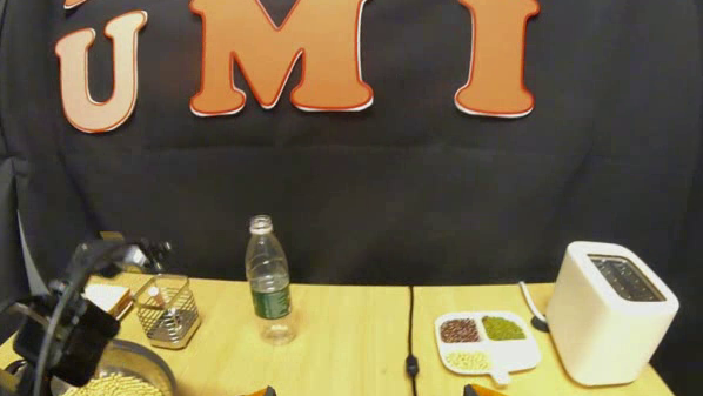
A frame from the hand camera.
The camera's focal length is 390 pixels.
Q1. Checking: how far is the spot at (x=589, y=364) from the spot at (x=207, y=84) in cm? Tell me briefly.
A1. ~77.6 centimeters

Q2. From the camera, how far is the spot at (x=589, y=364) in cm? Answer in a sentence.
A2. I'd say 38.4 centimeters.

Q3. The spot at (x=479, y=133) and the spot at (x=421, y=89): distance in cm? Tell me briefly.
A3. Around 12.9 centimeters.

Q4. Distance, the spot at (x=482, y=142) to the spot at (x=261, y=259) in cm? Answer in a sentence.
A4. My estimate is 42.6 centimeters.

